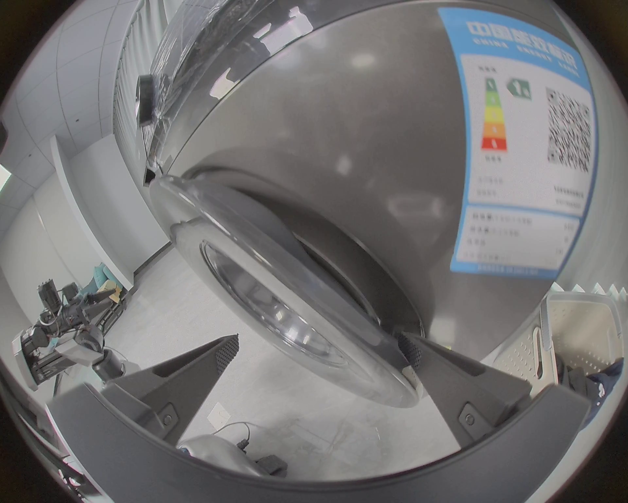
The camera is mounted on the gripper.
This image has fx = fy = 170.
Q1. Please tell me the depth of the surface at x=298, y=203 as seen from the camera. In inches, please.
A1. 4.2 in

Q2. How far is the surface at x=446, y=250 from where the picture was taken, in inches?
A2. 2.9 in

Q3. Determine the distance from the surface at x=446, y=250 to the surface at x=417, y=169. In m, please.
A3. 0.044 m

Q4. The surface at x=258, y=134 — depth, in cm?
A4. 8.4 cm

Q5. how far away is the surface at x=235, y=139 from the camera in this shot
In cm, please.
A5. 9.3 cm

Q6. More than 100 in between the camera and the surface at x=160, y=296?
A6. no

